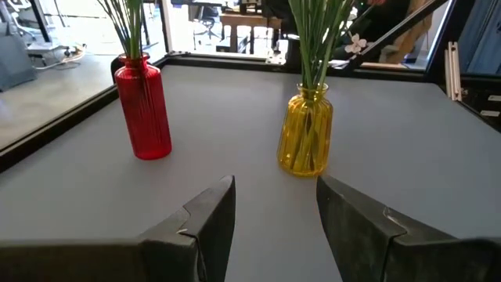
The width of the yellow vase seen at (305,139) is 2 inches.
From the red vase seen at (138,77) to the yellow vase seen at (305,139) it is 8 inches.
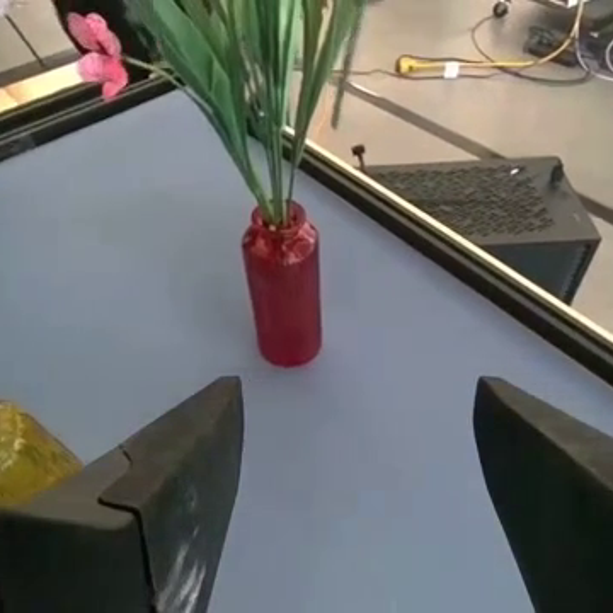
From the yellow vase seen at (14,460) to the red vase seen at (278,247) it is 8 inches.
